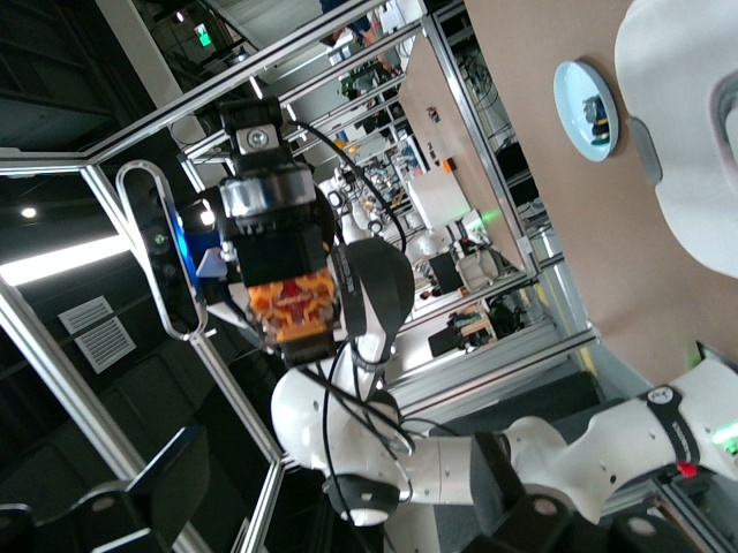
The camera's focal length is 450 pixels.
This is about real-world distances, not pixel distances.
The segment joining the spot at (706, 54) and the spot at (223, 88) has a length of 125 centimeters.
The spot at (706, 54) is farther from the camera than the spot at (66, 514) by 19 centimeters.
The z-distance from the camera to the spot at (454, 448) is 76 centimeters.
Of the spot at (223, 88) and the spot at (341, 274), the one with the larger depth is the spot at (223, 88).
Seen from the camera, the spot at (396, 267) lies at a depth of 41 centimeters.
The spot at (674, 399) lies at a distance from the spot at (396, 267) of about 61 centimeters.
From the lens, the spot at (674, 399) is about 73 centimeters away.
